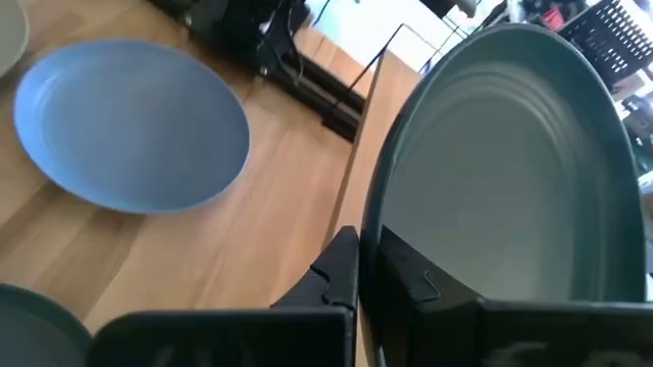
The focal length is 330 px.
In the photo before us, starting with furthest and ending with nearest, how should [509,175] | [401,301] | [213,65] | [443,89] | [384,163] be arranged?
[213,65], [509,175], [443,89], [384,163], [401,301]

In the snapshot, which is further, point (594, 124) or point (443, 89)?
point (594, 124)

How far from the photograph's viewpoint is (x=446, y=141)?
0.140 meters

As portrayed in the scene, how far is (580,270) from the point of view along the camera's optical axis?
179 millimetres

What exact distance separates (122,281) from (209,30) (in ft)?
1.031

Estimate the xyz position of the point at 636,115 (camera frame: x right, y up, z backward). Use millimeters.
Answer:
(1906, 434, -2053)

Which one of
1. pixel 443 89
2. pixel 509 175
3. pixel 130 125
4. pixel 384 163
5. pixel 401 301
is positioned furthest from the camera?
pixel 130 125

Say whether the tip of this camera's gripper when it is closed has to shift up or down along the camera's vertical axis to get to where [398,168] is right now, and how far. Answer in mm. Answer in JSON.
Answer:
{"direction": "up", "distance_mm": 25}

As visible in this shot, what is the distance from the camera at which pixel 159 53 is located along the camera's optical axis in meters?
0.361

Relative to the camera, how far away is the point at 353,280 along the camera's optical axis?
0.226 ft

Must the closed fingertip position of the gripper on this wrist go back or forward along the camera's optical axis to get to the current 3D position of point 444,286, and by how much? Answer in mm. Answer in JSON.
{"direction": "back", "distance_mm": 43}

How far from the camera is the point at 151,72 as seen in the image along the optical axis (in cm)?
35.6

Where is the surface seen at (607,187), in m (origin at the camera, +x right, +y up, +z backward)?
(0.154, -0.001, -0.183)

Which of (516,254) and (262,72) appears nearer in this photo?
(516,254)

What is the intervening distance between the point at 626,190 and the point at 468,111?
0.375 feet

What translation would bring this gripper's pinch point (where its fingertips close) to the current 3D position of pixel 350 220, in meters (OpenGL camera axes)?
(0.003, -0.008, -0.133)

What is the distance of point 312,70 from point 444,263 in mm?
428

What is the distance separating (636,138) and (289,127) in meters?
2.680

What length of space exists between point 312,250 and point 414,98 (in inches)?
11.77

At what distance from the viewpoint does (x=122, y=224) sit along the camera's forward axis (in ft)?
0.965

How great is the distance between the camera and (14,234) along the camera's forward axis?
0.827 feet

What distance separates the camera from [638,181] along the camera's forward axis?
0.181 metres

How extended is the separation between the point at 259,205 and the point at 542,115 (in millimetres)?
289

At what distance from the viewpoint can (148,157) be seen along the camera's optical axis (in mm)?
330

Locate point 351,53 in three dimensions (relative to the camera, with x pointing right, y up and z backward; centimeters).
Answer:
(3.6, 24.7, -61.9)

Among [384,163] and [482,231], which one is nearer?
[384,163]

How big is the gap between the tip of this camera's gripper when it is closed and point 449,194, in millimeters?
53
